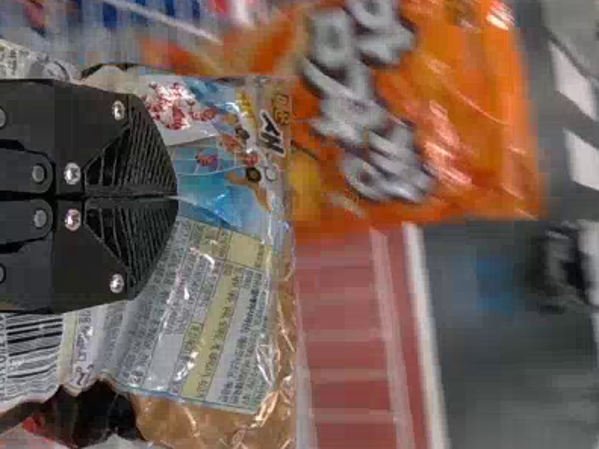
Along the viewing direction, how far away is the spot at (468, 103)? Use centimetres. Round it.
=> The spot at (468, 103) lies at roughly 30 cm from the camera.
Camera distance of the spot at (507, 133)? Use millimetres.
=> The spot at (507, 133) sits 295 mm from the camera.
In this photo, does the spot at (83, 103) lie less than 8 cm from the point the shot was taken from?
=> No.
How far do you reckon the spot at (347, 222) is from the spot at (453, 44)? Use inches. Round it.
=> The spot at (347, 222) and the spot at (453, 44) sit about 5 in from each other.
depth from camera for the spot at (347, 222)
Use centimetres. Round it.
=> The spot at (347, 222) has a depth from the camera of 35 cm.
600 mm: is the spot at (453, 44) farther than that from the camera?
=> No.
